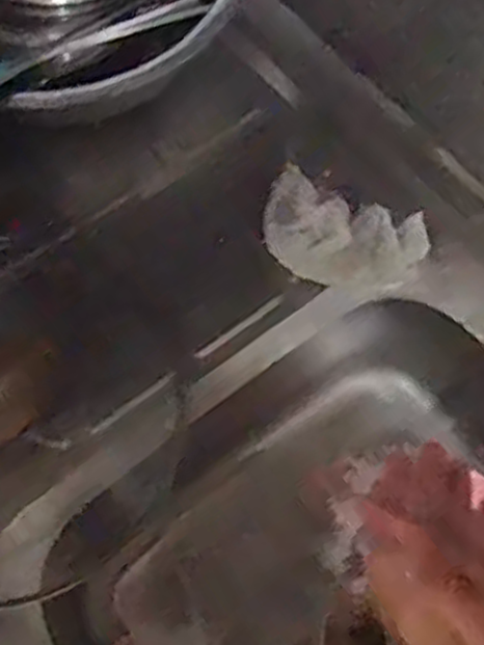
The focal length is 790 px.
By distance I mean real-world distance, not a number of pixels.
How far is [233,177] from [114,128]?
11.4 cm

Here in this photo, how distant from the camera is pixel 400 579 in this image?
1.490ft

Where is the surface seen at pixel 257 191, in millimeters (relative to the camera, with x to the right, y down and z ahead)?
(13, -117, 712)

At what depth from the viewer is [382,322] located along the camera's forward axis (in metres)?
0.76

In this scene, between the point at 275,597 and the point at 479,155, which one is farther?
the point at 275,597

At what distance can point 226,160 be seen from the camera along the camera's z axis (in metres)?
0.71

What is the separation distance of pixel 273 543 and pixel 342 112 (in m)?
0.40

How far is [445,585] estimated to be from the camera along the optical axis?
437 mm

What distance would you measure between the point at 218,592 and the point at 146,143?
41.4 cm

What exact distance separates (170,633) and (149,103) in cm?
47.5

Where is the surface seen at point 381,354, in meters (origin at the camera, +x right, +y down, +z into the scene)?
(0.131, 0.031, 0.762)

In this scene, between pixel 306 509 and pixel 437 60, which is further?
pixel 306 509

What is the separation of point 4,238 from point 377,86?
349mm

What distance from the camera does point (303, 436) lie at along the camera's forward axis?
0.78 m

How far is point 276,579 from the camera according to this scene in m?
0.74

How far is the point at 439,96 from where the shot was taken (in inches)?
25.87

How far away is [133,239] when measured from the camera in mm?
675

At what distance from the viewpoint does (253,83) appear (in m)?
0.73

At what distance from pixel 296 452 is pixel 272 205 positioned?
9.94 inches

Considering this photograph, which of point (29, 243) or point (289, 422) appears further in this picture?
point (289, 422)

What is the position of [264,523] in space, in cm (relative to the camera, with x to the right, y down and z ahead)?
(2.1, 19.2, 76.0)
